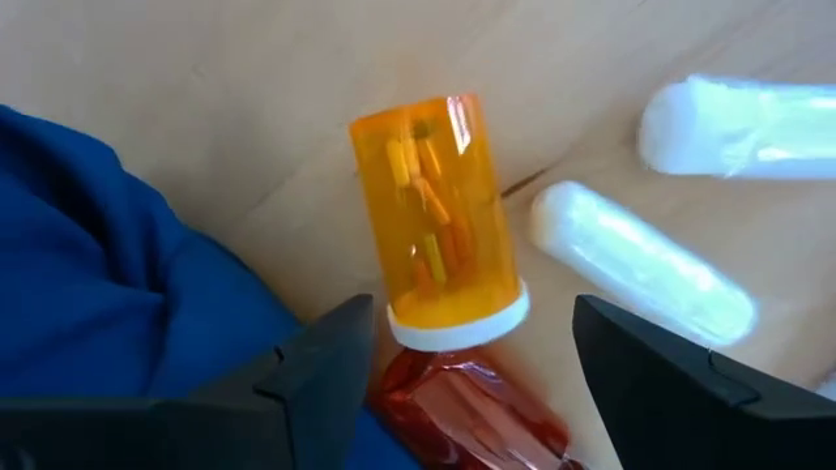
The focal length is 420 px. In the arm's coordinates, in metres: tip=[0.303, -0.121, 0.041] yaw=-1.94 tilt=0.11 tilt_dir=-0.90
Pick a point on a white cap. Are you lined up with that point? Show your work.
White cap: at (434, 340)
Where the gripper would land: (454, 295)
Offset right in the image: about -0.007 m
Offset up in the image: about -0.013 m
Image right, in the arm's axes = (cos(yaw), sin(yaw)) = (cos(-1.94), sin(-1.94)) = (-0.361, -0.933)
Image up, in the arm's axes = (-sin(yaw), cos(yaw)) = (0.933, -0.361)
Move = offset right * image right + offset up * image up = -0.007 * (-0.361, -0.933) + (-0.013) * (0.933, -0.361) = (-0.010, 0.011) m
Goal = tip + move = (0.303, -0.121) + (-0.010, 0.011) = (0.293, -0.110) m
Distance to move = sqrt((-0.010)^2 + 0.011^2) = 0.015 m
Lined up (within 0.02 m)? 0.015 < 0.02, so yes
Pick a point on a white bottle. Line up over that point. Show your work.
White bottle: at (726, 128)
Where the gripper would land: (454, 295)
Offset right in the image: about 0.081 m
Offset up in the image: about 0.045 m
Image right, in the arm's axes = (cos(yaw), sin(yaw)) = (cos(-1.94), sin(-1.94)) = (-0.361, -0.933)
Image up, in the arm's axes = (-sin(yaw), cos(yaw)) = (0.933, -0.361)
Move = offset right * image right + offset up * image up = 0.081 * (-0.361, -0.933) + 0.045 * (0.933, -0.361) = (0.013, -0.092) m
Goal = tip + move = (0.303, -0.121) + (0.013, -0.092) = (0.316, -0.213) m
Distance to move = sqrt(0.013^2 + (-0.092)^2) = 0.093 m
Lined up before moving (within 0.02 m)? 0.093 >= 0.02, so no
